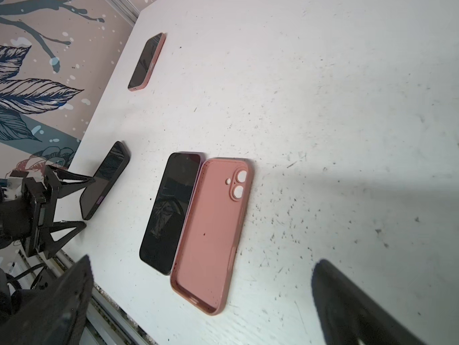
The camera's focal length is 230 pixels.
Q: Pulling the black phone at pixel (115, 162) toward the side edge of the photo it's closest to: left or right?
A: Left
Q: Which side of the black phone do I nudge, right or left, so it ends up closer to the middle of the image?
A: Left
